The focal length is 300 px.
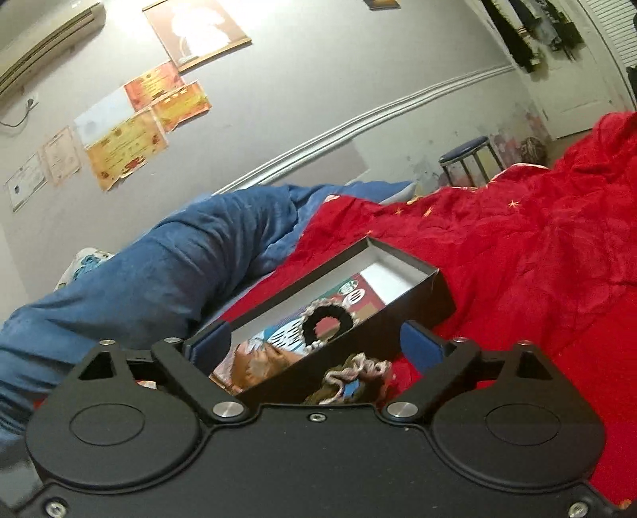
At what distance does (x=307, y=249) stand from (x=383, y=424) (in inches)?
27.10

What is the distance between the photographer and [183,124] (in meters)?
1.203

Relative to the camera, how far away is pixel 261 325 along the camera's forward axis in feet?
1.388

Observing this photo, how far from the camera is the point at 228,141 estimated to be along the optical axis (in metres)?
1.266

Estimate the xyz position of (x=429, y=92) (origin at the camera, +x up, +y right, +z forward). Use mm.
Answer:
(1002, 711, 1590)

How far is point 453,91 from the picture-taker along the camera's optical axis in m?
1.654

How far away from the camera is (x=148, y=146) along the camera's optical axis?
115.6cm

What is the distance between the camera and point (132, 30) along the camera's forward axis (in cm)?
108.1

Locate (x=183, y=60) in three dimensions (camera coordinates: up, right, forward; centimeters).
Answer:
(98.1, -68.8, 118.5)

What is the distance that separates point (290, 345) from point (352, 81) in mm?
1540

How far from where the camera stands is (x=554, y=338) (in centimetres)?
12.2

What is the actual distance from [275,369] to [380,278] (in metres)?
0.184

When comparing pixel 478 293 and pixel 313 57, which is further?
pixel 313 57

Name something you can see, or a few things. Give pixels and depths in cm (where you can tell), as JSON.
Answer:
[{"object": "shallow black cardboard box", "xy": [414, 307], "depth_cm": 21.9}, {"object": "bulky dark-blue plush blanket", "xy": [159, 271], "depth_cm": 64.7}, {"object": "crumpled red quilted bedspread", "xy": [538, 255]}]

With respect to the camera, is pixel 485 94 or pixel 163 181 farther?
pixel 485 94

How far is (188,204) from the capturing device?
1206 millimetres

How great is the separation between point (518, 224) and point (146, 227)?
132.5 cm

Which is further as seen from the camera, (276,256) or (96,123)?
(96,123)
